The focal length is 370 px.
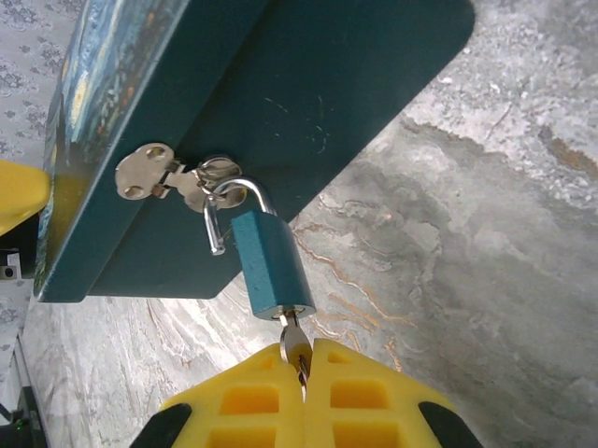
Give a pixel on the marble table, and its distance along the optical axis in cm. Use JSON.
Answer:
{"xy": [505, 243], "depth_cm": 9.0}

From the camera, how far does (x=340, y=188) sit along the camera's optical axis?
0.438 feet

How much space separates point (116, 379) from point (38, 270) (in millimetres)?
160

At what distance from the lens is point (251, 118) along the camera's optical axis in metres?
0.100

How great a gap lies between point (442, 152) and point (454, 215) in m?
0.019

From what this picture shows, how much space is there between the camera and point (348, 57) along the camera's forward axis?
0.096 m

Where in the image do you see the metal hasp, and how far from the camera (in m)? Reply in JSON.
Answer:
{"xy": [149, 173], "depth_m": 0.097}

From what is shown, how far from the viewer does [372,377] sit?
0.237 feet

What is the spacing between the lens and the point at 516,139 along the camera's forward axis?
0.302ft

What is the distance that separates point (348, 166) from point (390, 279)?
0.044m

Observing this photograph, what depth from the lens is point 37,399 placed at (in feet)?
1.468

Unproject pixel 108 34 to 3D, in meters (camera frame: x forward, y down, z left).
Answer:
(0.116, -0.061, 0.061)

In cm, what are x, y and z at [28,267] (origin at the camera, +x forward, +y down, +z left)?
(22.3, 2.7, 16.8)

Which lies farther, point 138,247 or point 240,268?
point 240,268

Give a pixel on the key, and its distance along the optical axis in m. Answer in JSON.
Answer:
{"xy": [293, 342], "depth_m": 0.083}

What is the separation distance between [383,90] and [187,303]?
15.6cm

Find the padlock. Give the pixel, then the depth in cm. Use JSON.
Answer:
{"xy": [271, 266], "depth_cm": 8.3}

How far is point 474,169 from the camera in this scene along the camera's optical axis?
99mm

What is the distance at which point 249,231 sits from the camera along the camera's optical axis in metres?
0.086

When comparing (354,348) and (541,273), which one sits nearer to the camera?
(541,273)

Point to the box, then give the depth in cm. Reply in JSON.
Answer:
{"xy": [318, 84], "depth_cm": 9.9}

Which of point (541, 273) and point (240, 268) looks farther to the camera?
point (240, 268)
